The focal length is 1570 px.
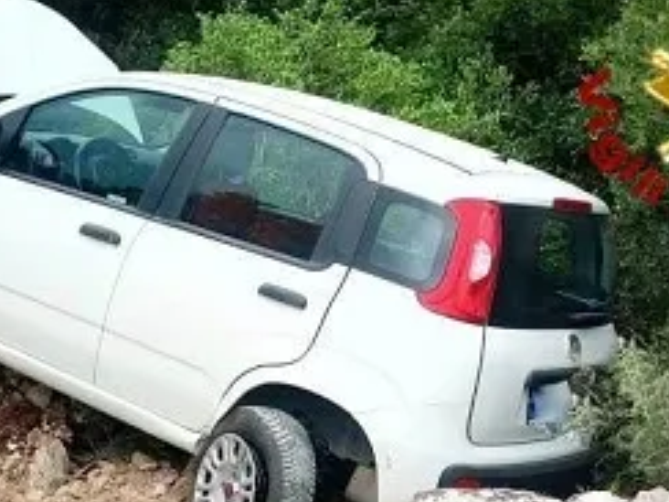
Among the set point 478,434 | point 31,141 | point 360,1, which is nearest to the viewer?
point 478,434

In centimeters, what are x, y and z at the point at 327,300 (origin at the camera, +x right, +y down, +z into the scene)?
(-3, 17, 547)

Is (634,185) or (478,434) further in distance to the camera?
(634,185)

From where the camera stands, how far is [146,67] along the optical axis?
10721mm

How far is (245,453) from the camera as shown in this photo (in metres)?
5.58

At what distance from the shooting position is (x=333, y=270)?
5503mm

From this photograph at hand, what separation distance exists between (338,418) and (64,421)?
1.62 m

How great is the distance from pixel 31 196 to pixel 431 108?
230 centimetres

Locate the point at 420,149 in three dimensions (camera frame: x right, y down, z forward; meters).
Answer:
(0.31, -0.37, 5.75)

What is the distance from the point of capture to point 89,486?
628cm

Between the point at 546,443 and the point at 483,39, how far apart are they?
4.38 metres

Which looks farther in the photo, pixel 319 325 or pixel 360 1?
pixel 360 1

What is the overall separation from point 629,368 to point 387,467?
90cm

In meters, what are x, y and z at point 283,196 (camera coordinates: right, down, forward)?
(-0.19, -0.20, 5.74)

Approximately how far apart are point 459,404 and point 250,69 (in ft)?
9.94

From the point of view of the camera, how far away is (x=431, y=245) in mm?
5392

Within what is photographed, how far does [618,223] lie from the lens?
686 cm

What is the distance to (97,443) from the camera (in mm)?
6671

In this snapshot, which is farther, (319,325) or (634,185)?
(634,185)

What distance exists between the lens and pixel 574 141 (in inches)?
321

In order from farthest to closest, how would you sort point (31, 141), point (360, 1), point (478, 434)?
1. point (360, 1)
2. point (31, 141)
3. point (478, 434)

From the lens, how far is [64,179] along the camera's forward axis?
6273 millimetres

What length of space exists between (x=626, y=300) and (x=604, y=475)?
108cm
